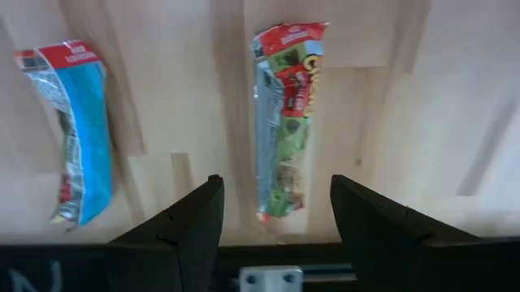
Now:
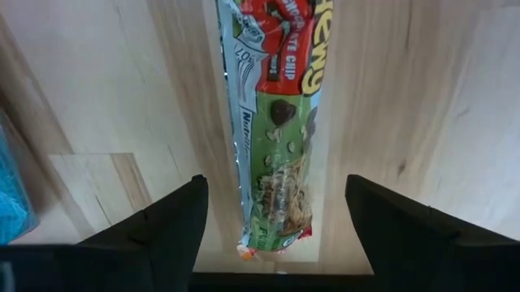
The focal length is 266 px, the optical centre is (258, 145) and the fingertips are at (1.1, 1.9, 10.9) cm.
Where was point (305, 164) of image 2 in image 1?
[303, 155]
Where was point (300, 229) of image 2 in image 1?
[297, 200]
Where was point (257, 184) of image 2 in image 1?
[276, 166]
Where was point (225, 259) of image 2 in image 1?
[242, 233]
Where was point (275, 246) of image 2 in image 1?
[282, 211]
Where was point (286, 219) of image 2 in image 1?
[290, 191]
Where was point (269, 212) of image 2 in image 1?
[283, 185]
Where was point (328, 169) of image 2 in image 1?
[314, 161]
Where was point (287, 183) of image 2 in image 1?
[294, 166]
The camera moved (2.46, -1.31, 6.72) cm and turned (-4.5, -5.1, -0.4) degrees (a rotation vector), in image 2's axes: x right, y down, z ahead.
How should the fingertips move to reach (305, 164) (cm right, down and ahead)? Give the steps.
Same point in image 1: (303, 155)
Lens distortion: small
Corrected for the turn = (303, 155) rotated by (4.5, 5.1, 0.4) degrees = (328, 134)
Parallax in y = 134 - 164 = -30 px
Pixels from centre = 134 - 145 = -11 px
Depth = (focal length * move down - pixels from centre * move ahead) / parallax = (266 * (-1.31) - (-11) * 6.72) / (-30) = (-348.46 - (-73.92)) / (-30) = -274.54 / (-30) = 9.2 cm
Right of the camera = (x - centre x) * depth / focal length = (305 - 258) * 9.2 / 266 = 1.6 cm
Down from the camera = (y - centre y) * depth / focal length = (164 - 145) * 9.2 / 266 = 0.7 cm
From the fingertips = (right, down, depth) - fingertips = (1.6, 0.7, 9.2) - (1.1, 1.9, 10.9) = (0.5, -1.2, -1.7) cm
Would the fingertips close on that exact spot? maybe
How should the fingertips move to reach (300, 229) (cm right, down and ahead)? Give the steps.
Same point in image 1: (297, 200)
Lens distortion: small
Corrected for the turn = (297, 200) rotated by (4.5, 5.1, 0.4) degrees = (321, 180)
Parallax in y = 180 - 229 = -49 px
Pixels from centre = 180 - 145 = 35 px
Depth = (focal length * move down - pixels from centre * move ahead) / parallax = (266 * (-1.31) - 35 * 6.72) / (-49) = (-348.46 - 235.2) / (-49) = -583.66 / (-49) = 11.9 cm
Right of the camera = (x - centre x) * depth / focal length = (300 - 258) * 11.9 / 266 = 1.9 cm
Down from the camera = (y - centre y) * depth / focal length = (229 - 145) * 11.9 / 266 = 3.8 cm
From the fingertips = (right, down, depth) - fingertips = (1.9, 3.8, 11.9) - (1.1, 1.9, 10.9) = (0.8, 1.9, 1.0) cm
Would the fingertips close on that exact spot? no
